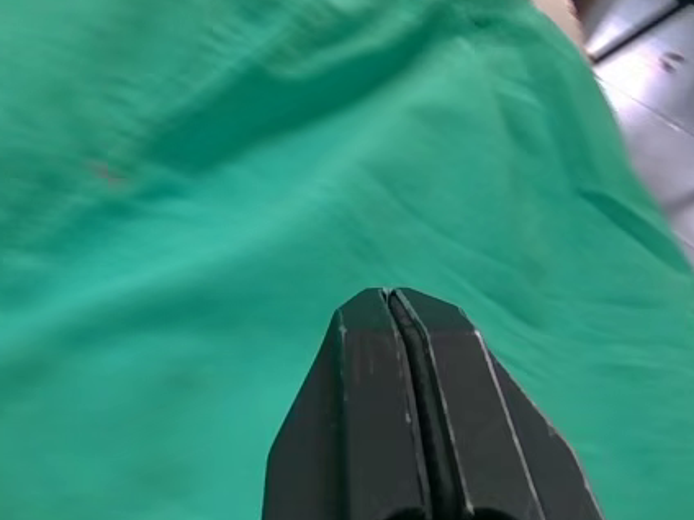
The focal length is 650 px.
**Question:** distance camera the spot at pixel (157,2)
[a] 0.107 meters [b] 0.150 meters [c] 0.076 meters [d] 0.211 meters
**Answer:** d

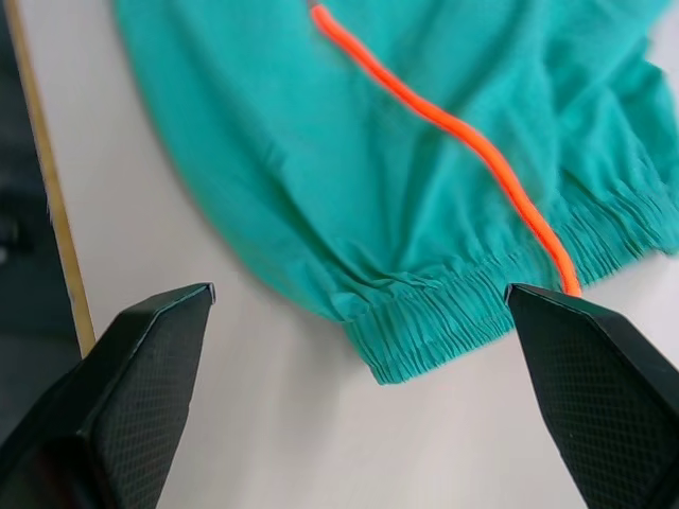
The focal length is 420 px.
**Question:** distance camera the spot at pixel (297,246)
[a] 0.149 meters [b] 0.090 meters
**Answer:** a

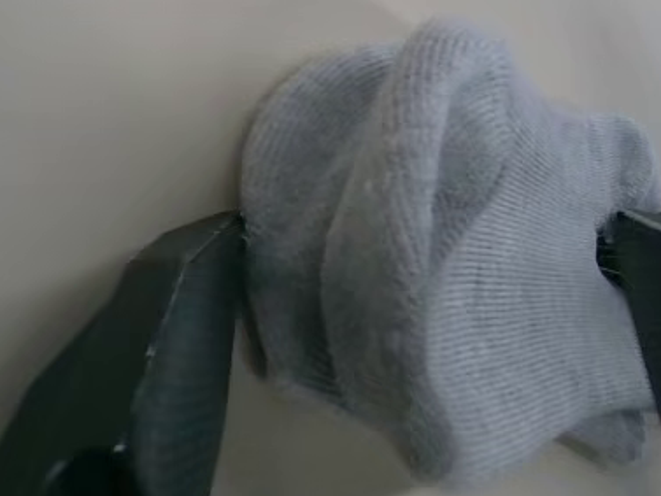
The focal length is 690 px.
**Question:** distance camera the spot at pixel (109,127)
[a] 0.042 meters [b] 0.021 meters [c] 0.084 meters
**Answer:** c

